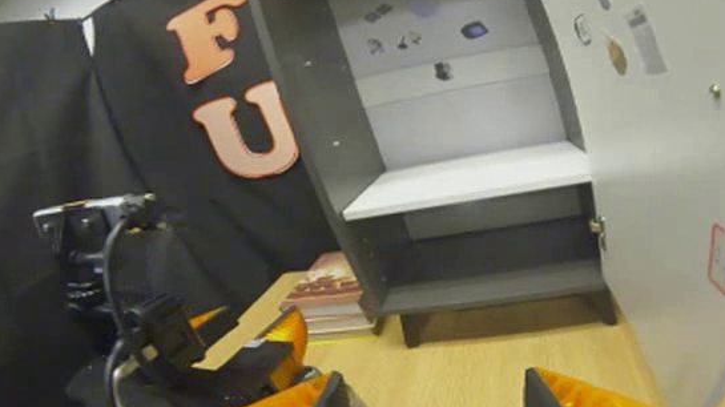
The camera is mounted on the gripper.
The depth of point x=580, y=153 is 63.5 cm.
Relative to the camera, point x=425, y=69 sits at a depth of 80.8 cm.
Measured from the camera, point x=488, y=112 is 81.8 cm away.
